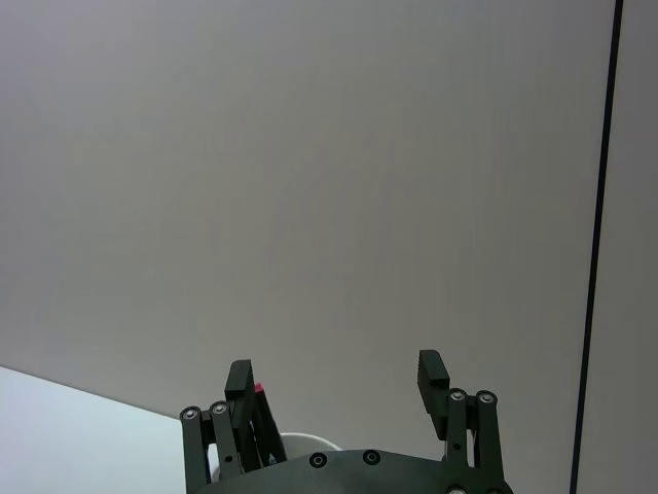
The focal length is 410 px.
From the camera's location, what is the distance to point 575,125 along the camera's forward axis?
0.919 ft

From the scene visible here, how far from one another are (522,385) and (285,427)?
0.25m

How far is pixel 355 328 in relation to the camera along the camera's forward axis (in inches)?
15.22

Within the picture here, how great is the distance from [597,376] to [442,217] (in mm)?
168

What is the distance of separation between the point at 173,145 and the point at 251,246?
0.14m

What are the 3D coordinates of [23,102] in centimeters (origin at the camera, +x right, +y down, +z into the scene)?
(-37.5, -18.0, 49.7)

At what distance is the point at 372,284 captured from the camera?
0.37m

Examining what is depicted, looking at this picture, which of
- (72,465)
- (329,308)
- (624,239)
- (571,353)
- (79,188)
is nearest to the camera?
(624,239)

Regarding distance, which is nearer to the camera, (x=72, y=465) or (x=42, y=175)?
(x=72, y=465)

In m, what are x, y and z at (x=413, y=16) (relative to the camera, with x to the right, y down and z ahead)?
(0.067, -0.176, 0.307)

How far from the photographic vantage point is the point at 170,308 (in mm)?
486

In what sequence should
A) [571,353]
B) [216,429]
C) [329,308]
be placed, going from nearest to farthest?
[216,429] < [571,353] < [329,308]

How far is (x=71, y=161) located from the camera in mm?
488

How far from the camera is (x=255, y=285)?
1.399 feet

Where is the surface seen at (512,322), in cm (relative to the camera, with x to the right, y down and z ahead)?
(15.0, 6.1, 32.5)

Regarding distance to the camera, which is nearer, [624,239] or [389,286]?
[624,239]

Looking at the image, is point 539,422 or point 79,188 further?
point 79,188

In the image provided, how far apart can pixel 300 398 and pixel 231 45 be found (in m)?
0.36

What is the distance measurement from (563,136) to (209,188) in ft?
1.06

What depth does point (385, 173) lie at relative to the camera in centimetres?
34.4

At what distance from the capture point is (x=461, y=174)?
318mm

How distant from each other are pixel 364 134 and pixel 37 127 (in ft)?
1.39

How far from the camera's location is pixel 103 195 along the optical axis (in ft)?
1.59
